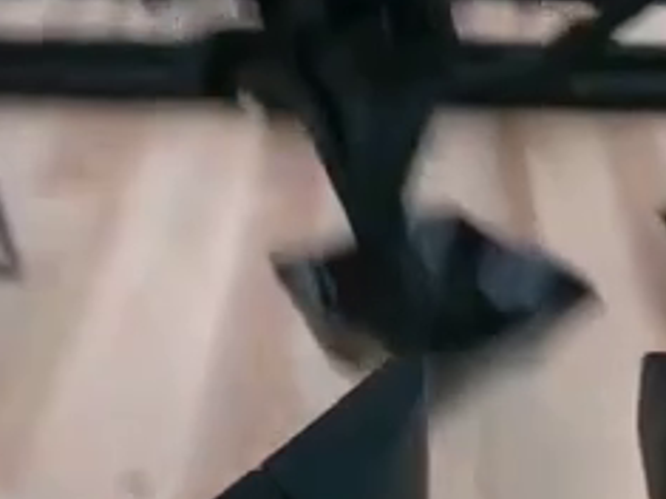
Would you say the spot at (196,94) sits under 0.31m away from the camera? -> no
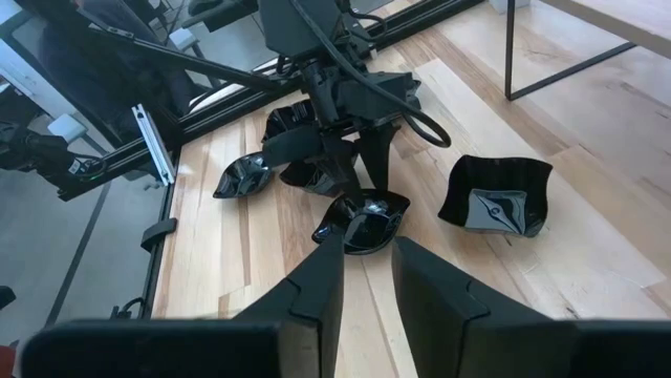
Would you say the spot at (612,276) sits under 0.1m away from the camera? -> no
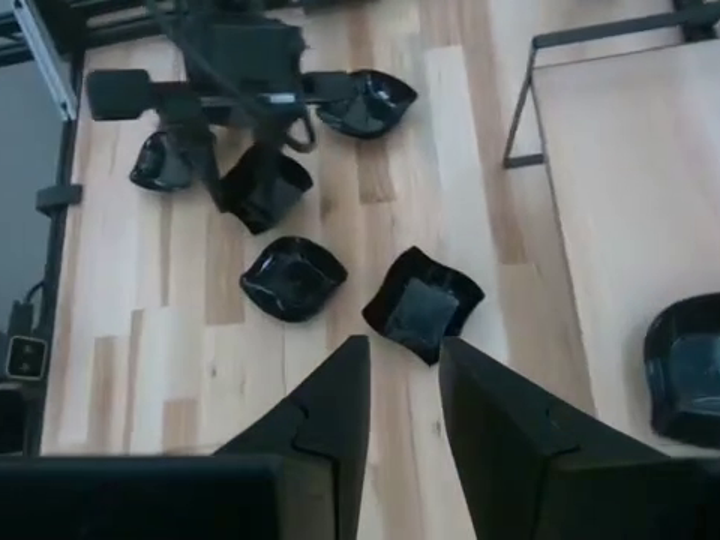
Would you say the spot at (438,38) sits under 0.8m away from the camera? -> yes
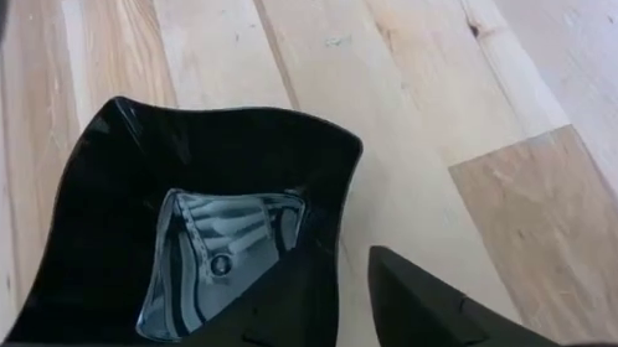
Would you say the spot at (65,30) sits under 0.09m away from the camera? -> no
